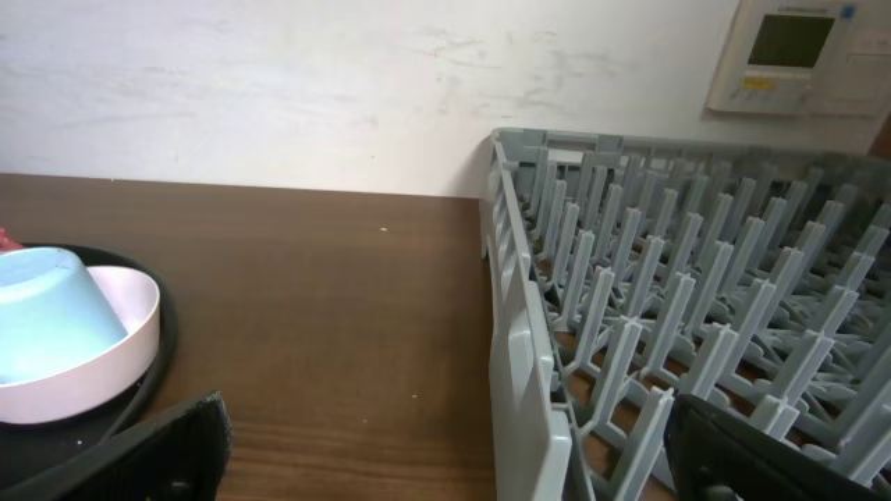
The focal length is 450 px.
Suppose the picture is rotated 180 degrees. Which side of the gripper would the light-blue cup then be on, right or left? Right
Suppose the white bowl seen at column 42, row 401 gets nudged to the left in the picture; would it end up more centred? No
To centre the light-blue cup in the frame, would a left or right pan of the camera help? Left
